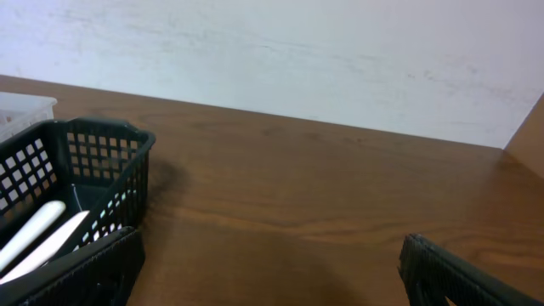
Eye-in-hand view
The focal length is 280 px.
Measured from the camera, the white plastic utensil @ (48, 213) is 29 cm away.
For the fingers to line up with the white plastic utensil @ (48, 213), the hand should shift 24 cm left.
